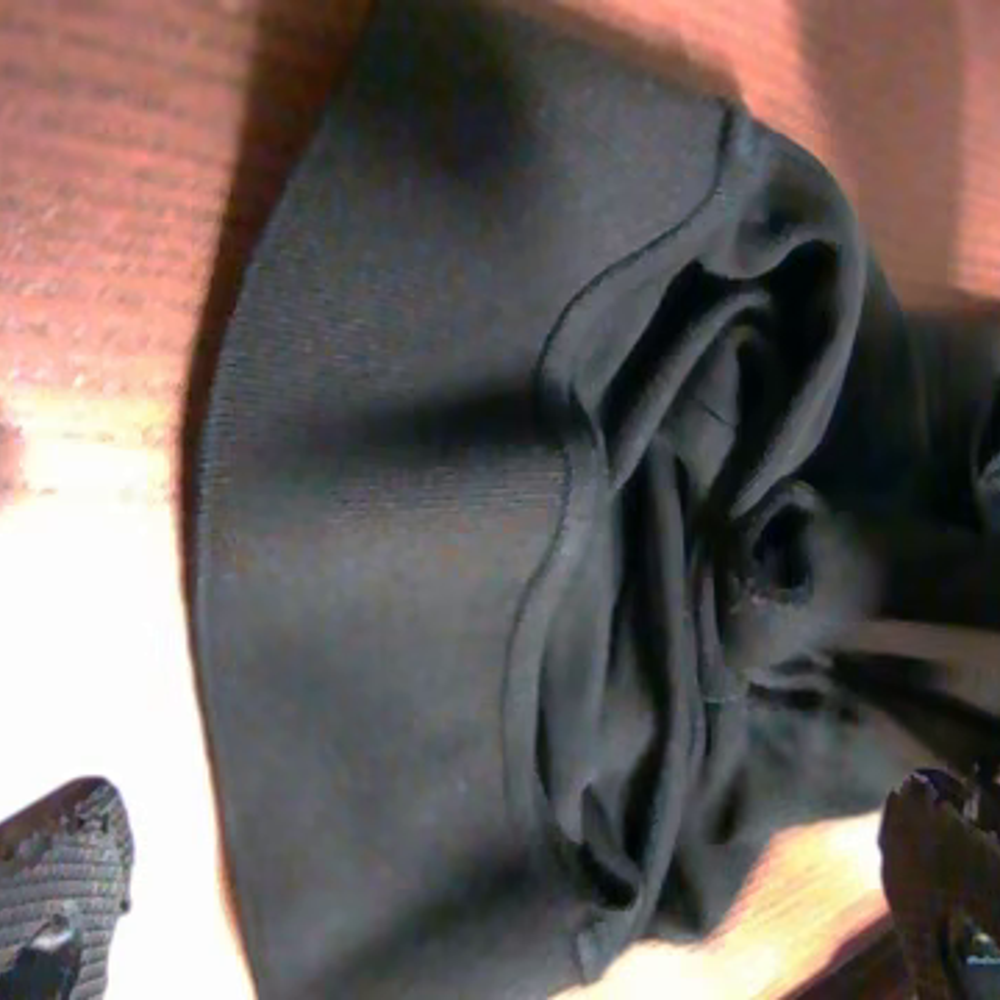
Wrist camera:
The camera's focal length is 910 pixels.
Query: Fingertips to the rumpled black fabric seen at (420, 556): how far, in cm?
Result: Looks like 6.5 centimeters.
